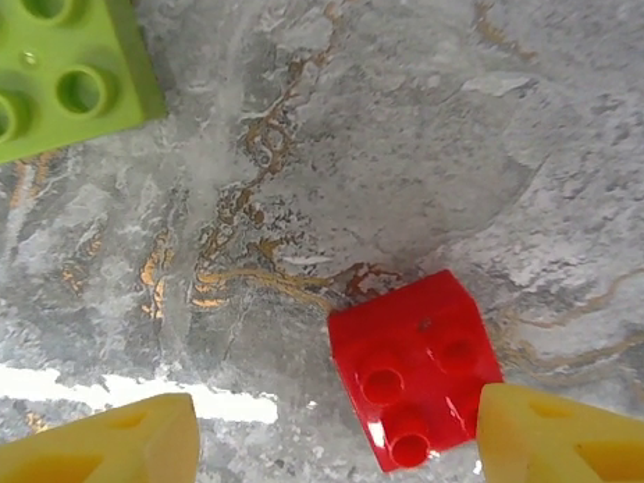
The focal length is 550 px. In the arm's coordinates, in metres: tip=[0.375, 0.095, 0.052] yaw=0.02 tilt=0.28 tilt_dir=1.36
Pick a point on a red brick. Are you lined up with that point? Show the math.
Red brick: at (417, 368)
Spot straight below the gripper: (329, 358)
Offset right in the picture ≈ 0.018 m
Offset up in the picture ≈ -0.001 m
Picture right, in the arm's axes = (cos(yaw), sin(yaw)) = (cos(0.02), sin(0.02)) = (1.000, 0.020)
Picture up, in the arm's axes = (-sin(yaw), cos(yaw)) = (-0.020, 1.000)
Move = offset right × picture right + offset up × picture up = 0.018 × (1.000, 0.020) + (-0.001) × (-0.020, 1.000) = (0.018, -0.001) m
New position = tip + move = (0.375, 0.095) + (0.018, -0.001) = (0.393, 0.094) m
Length of the move = √(0.018² + (-0.001)²) = 0.018 m
Lined up (within 0.02 m)? 0.018 < 0.02, so yes
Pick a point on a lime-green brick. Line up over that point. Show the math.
Lime-green brick: at (36, 52)
Spot straight below the gripper: (329, 358)
Offset right in the picture ≈ -0.050 m
Offset up in the picture ≈ 0.062 m
Picture right, in the arm's axes = (cos(yaw), sin(yaw)) = (cos(0.02), sin(0.02)) = (1.000, 0.020)
Picture up, in the arm's axes = (-sin(yaw), cos(yaw)) = (-0.020, 1.000)
Move = offset right × picture right + offset up × picture up = -0.050 × (1.000, 0.020) + 0.062 × (-0.020, 1.000) = (-0.051, 0.061) m
New position = tip + move = (0.375, 0.095) + (-0.051, 0.061) = (0.324, 0.156) m
Length of the move = √((-0.051)² + 0.061²) = 0.080 m
Lined up to begin with (within 0.02 m)? 0.080 ≥ 0.02, so no
